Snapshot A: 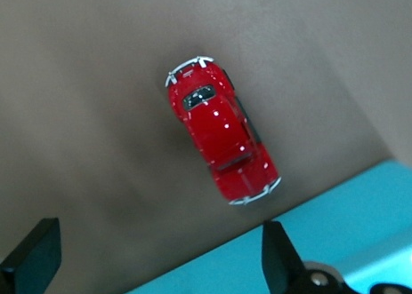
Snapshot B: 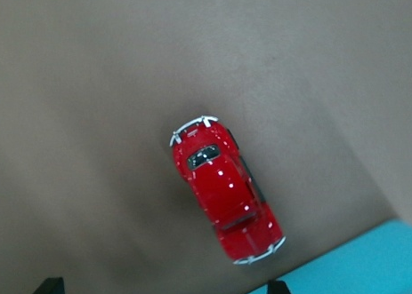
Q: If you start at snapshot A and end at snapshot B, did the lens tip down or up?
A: up
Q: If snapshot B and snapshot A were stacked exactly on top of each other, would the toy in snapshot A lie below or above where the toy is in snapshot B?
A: above
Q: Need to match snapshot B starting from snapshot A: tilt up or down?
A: up
